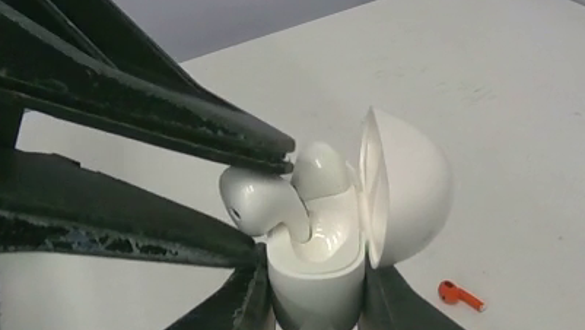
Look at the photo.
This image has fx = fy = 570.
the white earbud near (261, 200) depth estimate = 11 centimetres
